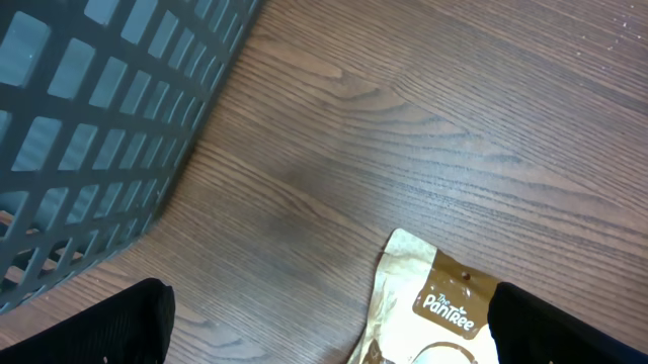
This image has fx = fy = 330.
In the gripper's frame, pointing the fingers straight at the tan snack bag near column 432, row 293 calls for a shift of 96 millimeters right and 144 millimeters down.
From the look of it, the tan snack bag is 291 millimeters from the camera.
